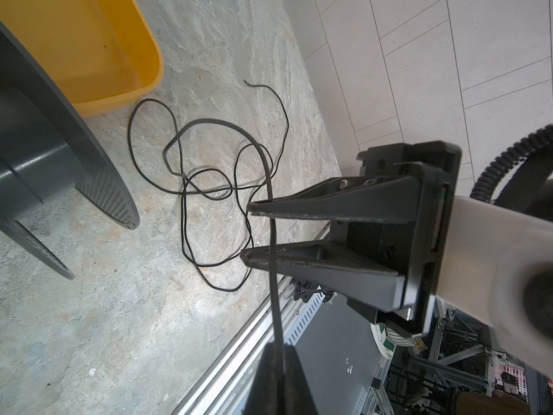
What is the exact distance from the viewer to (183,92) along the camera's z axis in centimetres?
40.2

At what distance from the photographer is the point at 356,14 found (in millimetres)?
596

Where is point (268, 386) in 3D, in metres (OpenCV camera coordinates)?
(-0.002, 0.050, 0.066)

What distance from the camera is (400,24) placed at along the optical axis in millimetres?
557

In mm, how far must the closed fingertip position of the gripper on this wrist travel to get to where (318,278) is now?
38

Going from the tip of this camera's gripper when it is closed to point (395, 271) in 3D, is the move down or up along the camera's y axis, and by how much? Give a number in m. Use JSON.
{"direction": "up", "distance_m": 0.026}

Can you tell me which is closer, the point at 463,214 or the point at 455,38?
the point at 463,214

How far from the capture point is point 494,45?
487mm

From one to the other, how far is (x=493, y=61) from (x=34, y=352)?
2.858ft

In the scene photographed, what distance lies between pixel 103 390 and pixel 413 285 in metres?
0.382

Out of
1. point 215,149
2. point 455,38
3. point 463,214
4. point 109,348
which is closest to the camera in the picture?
point 463,214

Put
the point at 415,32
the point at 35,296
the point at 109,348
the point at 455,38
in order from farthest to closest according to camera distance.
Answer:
the point at 415,32
the point at 455,38
the point at 109,348
the point at 35,296

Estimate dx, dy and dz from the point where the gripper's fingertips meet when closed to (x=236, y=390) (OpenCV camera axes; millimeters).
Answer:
(-72, 256, 313)

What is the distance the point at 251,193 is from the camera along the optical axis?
0.479 m

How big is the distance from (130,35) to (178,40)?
9.0 centimetres

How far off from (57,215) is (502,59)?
802mm

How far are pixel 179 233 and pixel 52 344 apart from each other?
188 millimetres

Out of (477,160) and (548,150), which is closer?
(548,150)

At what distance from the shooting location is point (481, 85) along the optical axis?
0.522 m

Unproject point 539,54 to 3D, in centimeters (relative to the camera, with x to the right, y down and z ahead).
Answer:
(49.4, -26.8, 45.9)

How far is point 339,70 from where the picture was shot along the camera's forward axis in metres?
0.675

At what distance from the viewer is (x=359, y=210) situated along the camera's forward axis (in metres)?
0.109

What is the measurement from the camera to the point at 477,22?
0.488 m

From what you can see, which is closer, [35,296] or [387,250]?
[387,250]

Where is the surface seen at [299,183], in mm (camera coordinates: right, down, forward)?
(56, -54, 586)

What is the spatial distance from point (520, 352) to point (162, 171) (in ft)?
1.313

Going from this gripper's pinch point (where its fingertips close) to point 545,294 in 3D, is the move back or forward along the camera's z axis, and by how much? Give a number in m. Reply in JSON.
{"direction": "back", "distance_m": 0.024}
